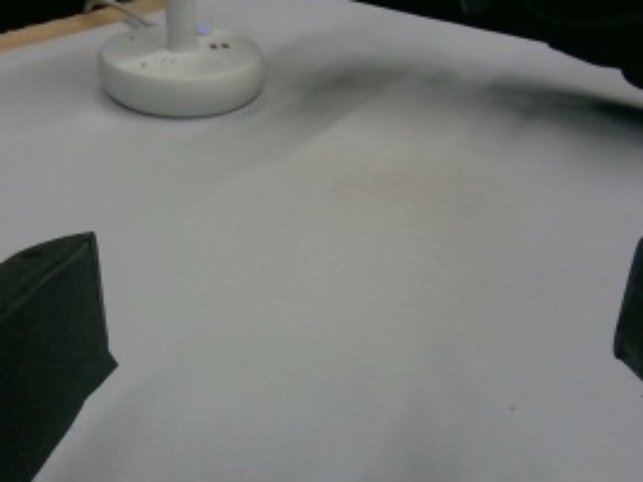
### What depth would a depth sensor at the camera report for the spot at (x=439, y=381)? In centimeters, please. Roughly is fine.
The spot at (x=439, y=381) sits about 20 centimeters away.

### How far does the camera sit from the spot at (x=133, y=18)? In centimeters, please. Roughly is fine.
Around 51 centimeters.

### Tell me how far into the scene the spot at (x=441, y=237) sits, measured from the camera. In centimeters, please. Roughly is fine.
Somewhere near 27 centimeters.

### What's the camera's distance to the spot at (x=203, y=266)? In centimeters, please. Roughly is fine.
It's roughly 24 centimeters from the lens.

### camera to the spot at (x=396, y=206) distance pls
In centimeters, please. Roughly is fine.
I'd say 29 centimeters.

